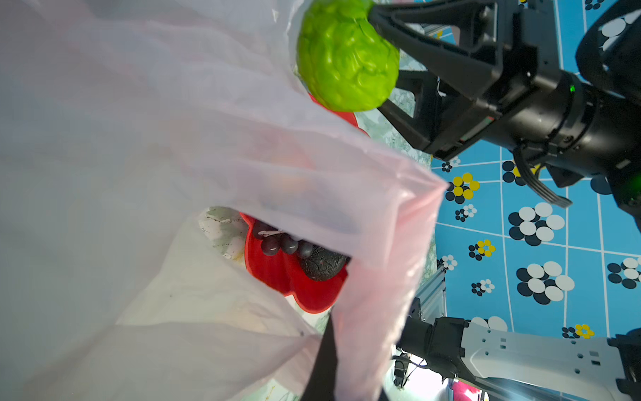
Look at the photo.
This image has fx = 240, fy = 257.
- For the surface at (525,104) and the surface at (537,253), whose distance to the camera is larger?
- The surface at (537,253)
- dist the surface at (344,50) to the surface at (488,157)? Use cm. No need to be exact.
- About 70 centimetres
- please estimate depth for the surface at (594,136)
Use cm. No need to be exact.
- About 14 centimetres
